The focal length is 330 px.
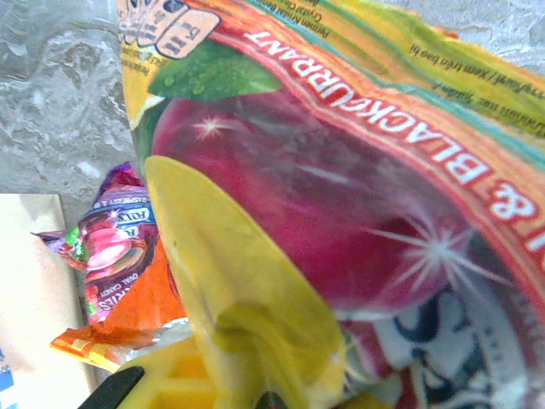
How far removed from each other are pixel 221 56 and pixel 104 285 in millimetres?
271

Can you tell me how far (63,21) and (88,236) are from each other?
0.26m

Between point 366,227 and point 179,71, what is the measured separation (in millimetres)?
56

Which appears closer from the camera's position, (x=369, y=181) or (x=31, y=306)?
(x=369, y=181)

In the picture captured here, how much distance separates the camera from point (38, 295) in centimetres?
29.4

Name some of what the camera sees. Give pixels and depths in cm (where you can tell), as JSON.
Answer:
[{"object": "red-and-orange packet", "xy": [375, 213], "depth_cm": 6.0}, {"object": "purple packet", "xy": [109, 247], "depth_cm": 28.5}, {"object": "orange packet", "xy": [136, 317]}]

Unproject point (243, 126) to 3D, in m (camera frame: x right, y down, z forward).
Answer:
(-0.006, -0.017, 0.070)

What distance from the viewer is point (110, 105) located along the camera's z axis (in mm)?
346

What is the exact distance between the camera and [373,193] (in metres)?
0.06

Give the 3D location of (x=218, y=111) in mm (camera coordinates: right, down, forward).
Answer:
(-12, -20, 72)

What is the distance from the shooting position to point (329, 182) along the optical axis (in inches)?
2.50

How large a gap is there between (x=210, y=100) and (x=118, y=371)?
0.06 metres

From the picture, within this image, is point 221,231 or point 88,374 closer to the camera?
point 221,231

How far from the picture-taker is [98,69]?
1.155 ft

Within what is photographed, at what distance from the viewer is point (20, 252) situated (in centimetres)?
29.5

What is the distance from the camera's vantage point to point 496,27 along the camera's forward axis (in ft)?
0.82

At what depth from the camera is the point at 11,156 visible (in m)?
0.38

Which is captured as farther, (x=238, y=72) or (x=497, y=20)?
(x=497, y=20)
